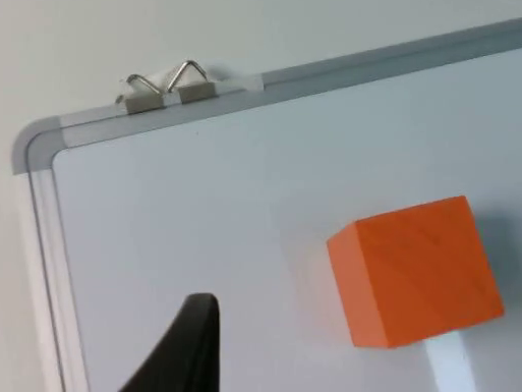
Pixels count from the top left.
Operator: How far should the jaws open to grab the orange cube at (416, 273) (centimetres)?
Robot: My estimate is 7.0 cm.
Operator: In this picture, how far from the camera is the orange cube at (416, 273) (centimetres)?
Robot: I'd say 25.2 cm.
